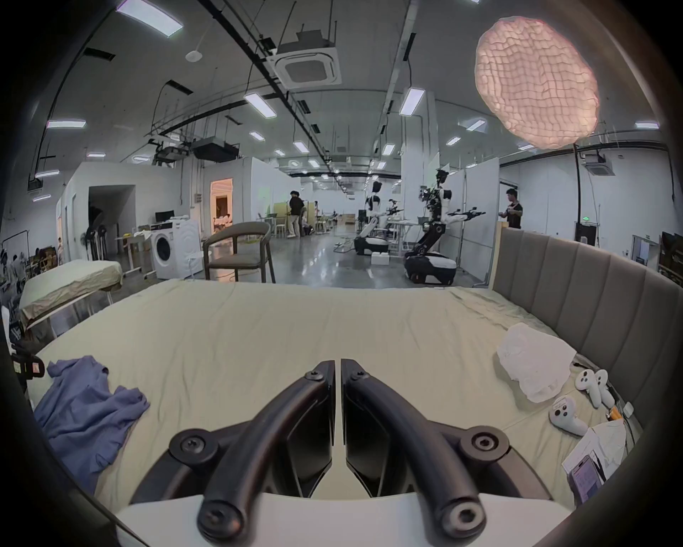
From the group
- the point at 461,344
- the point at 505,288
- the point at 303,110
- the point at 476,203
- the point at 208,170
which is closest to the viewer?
the point at 461,344

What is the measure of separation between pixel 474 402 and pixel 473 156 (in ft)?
31.212

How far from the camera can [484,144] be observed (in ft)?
18.968

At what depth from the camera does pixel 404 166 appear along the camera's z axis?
5.301 m

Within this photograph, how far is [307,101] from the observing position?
5.066m

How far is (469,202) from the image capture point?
8.910 ft

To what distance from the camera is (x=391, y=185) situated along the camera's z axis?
7090 millimetres

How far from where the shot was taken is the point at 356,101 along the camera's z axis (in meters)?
5.008

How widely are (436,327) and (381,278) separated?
2154 millimetres

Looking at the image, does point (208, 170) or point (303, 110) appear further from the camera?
point (208, 170)

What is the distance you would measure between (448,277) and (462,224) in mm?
1253

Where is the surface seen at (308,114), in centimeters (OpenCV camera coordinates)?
(-119.6, -573.9, 573.3)

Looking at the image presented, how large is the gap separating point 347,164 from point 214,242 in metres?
7.074

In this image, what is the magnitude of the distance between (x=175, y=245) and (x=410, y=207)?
5.692m

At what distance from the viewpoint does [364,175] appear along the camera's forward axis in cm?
710.5

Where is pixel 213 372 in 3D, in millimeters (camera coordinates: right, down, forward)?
(-300, 230, 375)

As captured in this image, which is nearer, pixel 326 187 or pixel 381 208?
pixel 381 208

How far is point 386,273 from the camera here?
9.632 feet

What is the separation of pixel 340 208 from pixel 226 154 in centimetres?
473.1

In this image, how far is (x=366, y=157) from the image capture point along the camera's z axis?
23.694 feet

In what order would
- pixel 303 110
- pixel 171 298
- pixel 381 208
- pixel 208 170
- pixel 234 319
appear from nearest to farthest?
pixel 234 319 < pixel 171 298 < pixel 381 208 < pixel 303 110 < pixel 208 170

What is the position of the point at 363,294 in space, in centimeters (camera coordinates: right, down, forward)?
(9.3, 9.0, 88.3)

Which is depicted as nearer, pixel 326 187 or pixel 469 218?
pixel 469 218
